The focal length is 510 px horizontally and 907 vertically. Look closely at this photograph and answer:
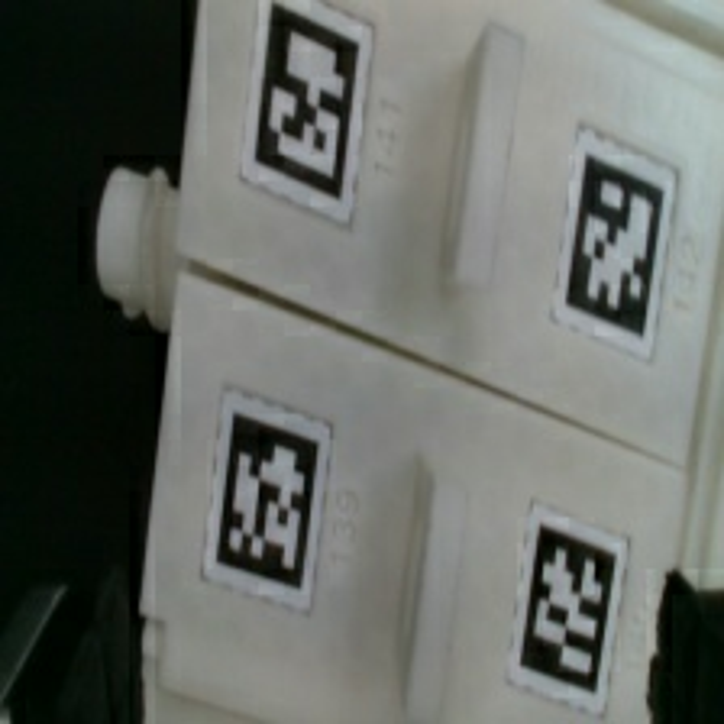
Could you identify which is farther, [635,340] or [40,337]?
[40,337]

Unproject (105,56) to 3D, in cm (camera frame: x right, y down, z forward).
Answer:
(-8.5, -5.4, 16.5)

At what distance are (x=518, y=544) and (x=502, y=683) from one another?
20mm

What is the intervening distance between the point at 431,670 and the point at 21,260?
150 mm

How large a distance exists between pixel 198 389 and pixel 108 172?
0.08 m

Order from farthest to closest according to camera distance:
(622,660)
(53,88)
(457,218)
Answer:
(53,88)
(622,660)
(457,218)

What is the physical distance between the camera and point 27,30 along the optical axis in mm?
164

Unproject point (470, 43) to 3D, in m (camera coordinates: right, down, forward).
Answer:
(0.023, -0.040, 0.116)

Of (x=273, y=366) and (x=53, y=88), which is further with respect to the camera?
(x=53, y=88)

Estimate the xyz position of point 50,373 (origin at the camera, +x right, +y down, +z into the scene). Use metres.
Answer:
(-0.104, 0.003, 0.168)

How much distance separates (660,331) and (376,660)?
0.08 meters

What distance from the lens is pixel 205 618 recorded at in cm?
11.7

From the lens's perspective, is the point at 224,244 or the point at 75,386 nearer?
the point at 224,244

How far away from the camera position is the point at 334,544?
4.67 inches

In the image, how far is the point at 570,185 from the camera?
11.9cm

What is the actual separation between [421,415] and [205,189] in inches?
2.23

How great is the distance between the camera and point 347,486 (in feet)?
0.39

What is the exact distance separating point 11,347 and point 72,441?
2.6 cm

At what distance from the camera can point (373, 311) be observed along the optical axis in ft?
0.38

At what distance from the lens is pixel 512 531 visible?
0.12 meters

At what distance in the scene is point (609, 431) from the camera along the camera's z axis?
12.3 cm

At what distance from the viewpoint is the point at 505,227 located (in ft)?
0.39

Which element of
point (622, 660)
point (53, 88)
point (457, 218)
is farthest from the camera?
point (53, 88)
